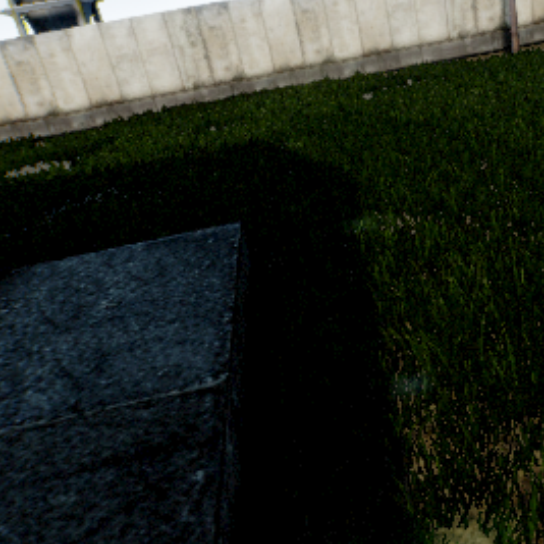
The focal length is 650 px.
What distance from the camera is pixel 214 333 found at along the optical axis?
237 inches

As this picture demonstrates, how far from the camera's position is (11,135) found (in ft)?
91.8

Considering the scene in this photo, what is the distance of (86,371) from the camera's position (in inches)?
233

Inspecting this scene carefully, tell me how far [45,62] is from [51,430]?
24637 millimetres

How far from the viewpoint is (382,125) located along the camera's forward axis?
15.4 meters

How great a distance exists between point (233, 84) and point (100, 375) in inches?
906

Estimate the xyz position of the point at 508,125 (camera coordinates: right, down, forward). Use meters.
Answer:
(4.59, -2.83, 12.06)

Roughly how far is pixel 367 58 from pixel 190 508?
83.5 feet

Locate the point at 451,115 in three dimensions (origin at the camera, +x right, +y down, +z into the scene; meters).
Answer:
(4.36, -3.76, 15.25)

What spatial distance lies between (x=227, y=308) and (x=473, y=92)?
12.6 m

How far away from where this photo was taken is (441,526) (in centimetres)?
402

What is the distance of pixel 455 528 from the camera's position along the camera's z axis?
4.02 m

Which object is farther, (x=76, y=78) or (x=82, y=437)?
(x=76, y=78)

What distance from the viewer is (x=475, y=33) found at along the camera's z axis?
26.4 meters

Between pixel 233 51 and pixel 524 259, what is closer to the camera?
pixel 524 259

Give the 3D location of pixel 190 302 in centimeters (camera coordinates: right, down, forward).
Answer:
(-77, 32, 683)

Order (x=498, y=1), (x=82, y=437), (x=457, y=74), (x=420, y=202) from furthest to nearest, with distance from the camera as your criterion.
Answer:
(x=498, y=1), (x=457, y=74), (x=420, y=202), (x=82, y=437)

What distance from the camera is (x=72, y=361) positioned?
6184 millimetres

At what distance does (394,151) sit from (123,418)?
845cm

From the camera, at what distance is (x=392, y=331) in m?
5.76

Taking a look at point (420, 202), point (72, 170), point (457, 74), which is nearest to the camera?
point (420, 202)

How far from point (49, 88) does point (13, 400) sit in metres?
23.9
